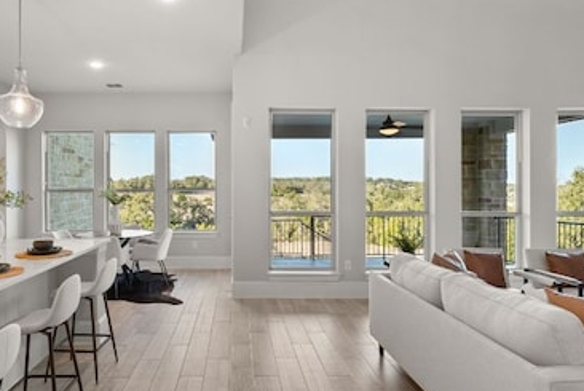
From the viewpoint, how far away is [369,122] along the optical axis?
6.04 m

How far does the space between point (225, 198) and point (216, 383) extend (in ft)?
15.2

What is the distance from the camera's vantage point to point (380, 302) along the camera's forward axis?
367cm

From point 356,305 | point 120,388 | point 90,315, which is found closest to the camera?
point 120,388

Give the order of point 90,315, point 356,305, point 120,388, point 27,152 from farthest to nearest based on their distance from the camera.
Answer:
point 27,152
point 356,305
point 90,315
point 120,388

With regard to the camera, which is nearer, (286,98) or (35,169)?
(286,98)

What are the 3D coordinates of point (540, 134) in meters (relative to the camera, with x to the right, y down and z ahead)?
(2.94, -0.73, 6.11)

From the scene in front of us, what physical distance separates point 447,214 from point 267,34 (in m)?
3.05

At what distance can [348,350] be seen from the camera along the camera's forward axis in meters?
3.94

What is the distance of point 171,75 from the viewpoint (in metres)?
6.37

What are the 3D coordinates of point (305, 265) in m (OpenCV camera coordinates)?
(0.14, 0.87, 5.96)

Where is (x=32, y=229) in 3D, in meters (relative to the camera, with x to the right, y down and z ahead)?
(-4.24, 0.55, 7.28)

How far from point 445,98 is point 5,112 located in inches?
189

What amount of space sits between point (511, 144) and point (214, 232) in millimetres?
4356

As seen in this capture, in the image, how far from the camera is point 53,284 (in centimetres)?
362

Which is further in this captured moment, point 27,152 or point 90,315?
point 27,152

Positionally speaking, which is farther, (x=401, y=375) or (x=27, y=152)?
(x=27, y=152)

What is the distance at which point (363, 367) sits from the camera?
356cm

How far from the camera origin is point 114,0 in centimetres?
375

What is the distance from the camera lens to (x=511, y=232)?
20.4ft

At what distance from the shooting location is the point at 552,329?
1951mm

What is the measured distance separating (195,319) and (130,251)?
1.88m

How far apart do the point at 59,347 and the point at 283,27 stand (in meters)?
4.17
